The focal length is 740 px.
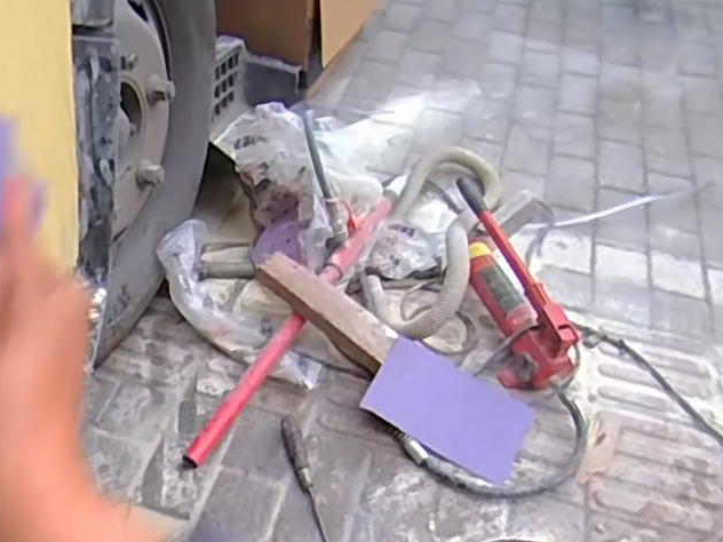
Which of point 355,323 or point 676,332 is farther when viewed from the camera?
point 676,332

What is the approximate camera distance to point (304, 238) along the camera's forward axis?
1.225 metres

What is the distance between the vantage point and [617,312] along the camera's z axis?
4.422 feet

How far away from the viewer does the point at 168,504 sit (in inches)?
38.23

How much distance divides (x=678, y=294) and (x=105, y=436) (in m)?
1.023

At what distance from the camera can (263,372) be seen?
1.108 metres

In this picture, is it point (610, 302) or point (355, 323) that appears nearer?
point (355, 323)

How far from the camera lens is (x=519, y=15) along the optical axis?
90.02 inches

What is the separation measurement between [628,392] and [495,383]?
0.677ft

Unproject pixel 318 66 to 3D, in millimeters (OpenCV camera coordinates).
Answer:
(-104, -477, 1752)

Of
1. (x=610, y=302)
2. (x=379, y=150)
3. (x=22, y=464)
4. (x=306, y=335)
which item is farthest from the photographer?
(x=379, y=150)

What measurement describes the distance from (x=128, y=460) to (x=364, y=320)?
16.21 inches

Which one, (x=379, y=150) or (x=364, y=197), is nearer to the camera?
(x=364, y=197)

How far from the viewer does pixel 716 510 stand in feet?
3.466

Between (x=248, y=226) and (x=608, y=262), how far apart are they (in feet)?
2.248

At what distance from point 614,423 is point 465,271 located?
0.318 meters

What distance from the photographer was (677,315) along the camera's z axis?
1352mm

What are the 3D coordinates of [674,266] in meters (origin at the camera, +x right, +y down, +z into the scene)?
(0.577, -0.006, 1.450)

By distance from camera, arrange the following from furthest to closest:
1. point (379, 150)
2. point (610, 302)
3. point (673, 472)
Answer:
point (379, 150), point (610, 302), point (673, 472)

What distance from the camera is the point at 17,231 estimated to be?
14.35 inches

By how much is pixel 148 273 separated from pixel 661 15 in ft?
5.838

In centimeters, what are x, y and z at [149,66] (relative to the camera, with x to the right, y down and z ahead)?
(-29.2, -28.0, 100.3)

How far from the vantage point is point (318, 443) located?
41.94 inches
